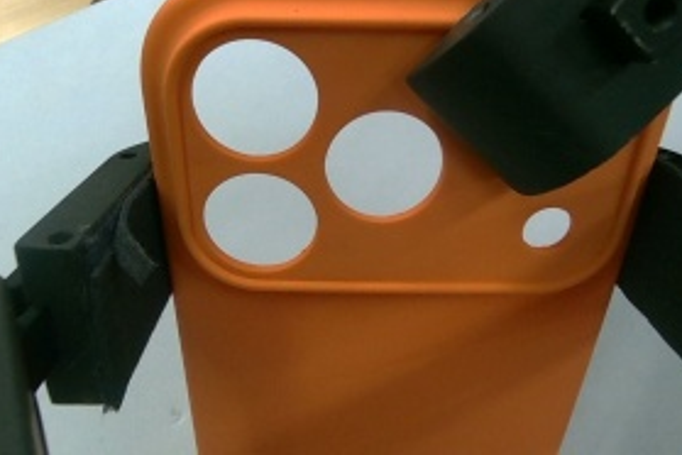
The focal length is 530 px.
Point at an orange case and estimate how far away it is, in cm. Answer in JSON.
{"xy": [402, 343], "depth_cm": 9.2}
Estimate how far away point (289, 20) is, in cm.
6.8
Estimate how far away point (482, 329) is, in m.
0.091
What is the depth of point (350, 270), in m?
0.086
